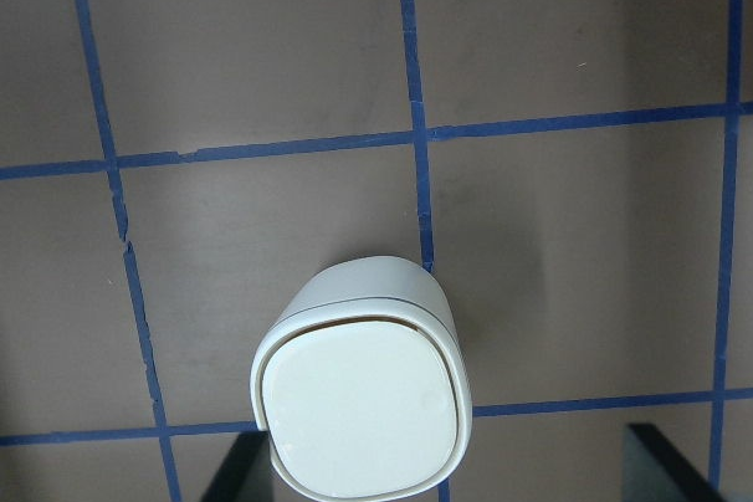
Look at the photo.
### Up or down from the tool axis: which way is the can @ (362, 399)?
down

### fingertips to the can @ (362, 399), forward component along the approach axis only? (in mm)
177 millimeters

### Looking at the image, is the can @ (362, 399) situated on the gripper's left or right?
left

